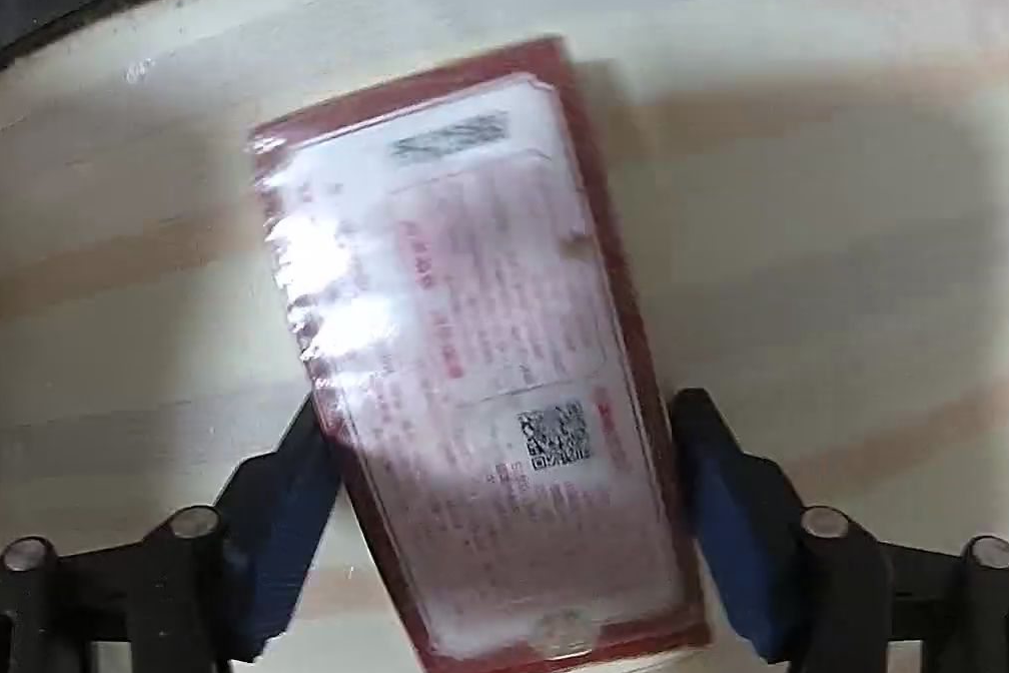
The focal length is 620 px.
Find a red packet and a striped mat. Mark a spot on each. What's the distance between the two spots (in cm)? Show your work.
Red packet: at (472, 354), depth ≈ 8.6 cm
Striped mat: at (861, 262), depth ≈ 9.8 cm
Offset in the image plane ≈ 6.9 cm
Depth offset = 9.8 - 8.6 = 1.2 cm
Distance = √(offset in the image plane² + depth offset²) = √(6.9² + 1.2²) = 7.0 cm
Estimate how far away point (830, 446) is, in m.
0.099
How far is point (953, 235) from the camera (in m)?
0.098
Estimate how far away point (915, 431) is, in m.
0.099
